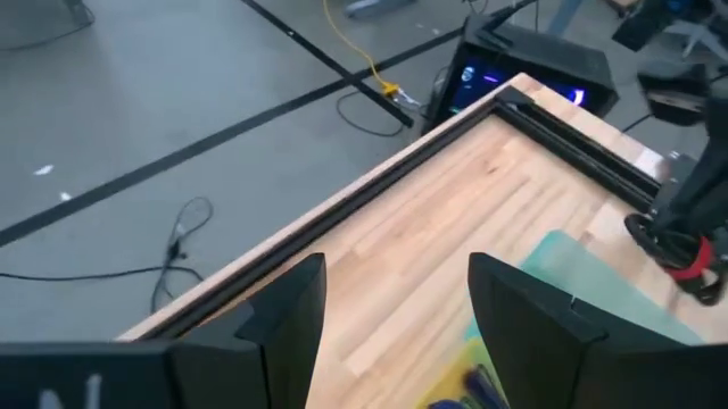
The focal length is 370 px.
Give an estimate of the distance between pixel (x=148, y=185) and pixel (x=206, y=50). I need it in metres.

1.0

Is pixel (x=454, y=89) in excess of 3 m from the lens? Return a boolean.

false

Can you tell me which is farther away, pixel (x=231, y=238) or pixel (x=501, y=335)?

pixel (x=231, y=238)

Checking: how far is pixel (x=403, y=40) from my camera right now? I need it in metres.

2.6

